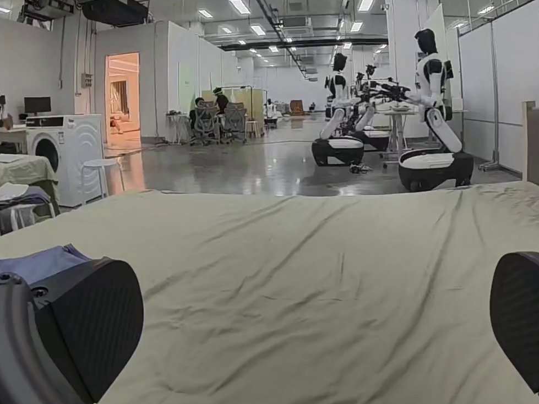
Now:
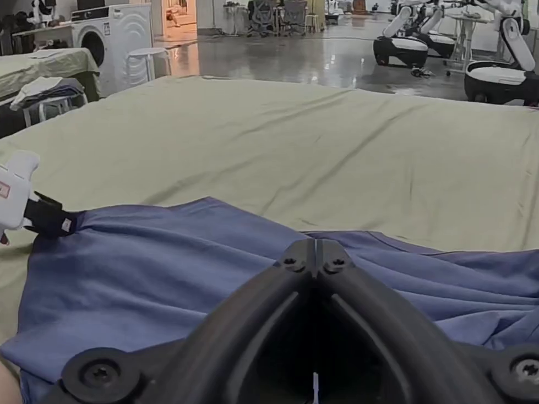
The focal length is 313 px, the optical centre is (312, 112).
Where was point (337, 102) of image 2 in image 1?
[281, 209]
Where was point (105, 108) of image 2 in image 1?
[80, 220]
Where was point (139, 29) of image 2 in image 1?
[91, 140]
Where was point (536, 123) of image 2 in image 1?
[451, 201]
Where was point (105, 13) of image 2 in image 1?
[59, 122]
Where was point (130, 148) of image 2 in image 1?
[117, 255]
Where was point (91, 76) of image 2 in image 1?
[51, 185]
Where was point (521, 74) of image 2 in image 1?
[450, 156]
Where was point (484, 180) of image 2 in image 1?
[399, 255]
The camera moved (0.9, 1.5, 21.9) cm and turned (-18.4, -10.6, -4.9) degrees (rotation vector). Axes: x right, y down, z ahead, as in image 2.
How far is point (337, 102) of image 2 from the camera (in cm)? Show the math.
In image 1: (281, 209)
Lens distortion: small
Corrected for the turn = (281, 209) rotated by (18.4, 10.6, 4.9) degrees = (336, 105)
Shift in y = 105 − 102 = 3 px, too small to triangulate
Depth by eye ≈ 99.9 cm
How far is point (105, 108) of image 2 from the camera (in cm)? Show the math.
In image 1: (80, 220)
Lens distortion: too large to triangulate
Depth by eye ≈ 90.0 cm
